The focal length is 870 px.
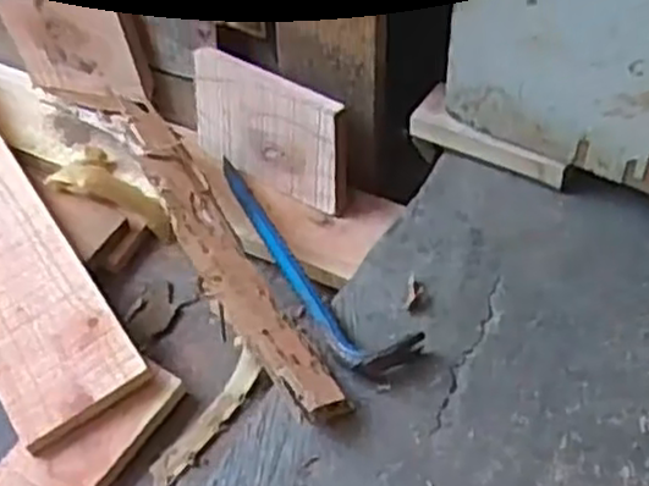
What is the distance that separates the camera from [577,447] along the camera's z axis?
60.2 centimetres

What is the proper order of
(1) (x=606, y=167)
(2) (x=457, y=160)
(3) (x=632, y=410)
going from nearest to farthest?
(3) (x=632, y=410) < (1) (x=606, y=167) < (2) (x=457, y=160)

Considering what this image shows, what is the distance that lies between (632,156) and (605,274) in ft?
0.303

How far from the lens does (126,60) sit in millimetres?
911

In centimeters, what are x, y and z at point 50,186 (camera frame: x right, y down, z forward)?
(-27.4, -5.7, 86.1)

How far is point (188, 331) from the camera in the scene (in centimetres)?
81.5

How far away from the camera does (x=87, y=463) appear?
2.329 feet

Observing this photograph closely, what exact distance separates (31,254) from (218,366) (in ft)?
0.673

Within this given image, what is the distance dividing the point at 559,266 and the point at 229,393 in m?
0.298

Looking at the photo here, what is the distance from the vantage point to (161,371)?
0.758m

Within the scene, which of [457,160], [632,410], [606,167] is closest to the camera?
[632,410]

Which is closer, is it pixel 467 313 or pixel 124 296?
pixel 467 313

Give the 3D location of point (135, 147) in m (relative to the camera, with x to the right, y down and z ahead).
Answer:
(-0.173, -0.088, 0.790)

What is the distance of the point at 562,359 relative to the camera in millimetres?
645

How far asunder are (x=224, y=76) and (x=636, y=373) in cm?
45.8

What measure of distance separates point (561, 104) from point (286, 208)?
29.2 cm

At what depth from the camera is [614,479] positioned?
1.927 feet

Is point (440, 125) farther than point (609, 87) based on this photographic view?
Yes

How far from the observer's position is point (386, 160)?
85.1cm

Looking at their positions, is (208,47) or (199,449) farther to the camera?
(208,47)

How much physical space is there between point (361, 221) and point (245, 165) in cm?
13.5

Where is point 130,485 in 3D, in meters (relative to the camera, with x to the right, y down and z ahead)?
(-0.161, 0.200, 0.714)

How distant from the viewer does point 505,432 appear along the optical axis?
60.7 centimetres
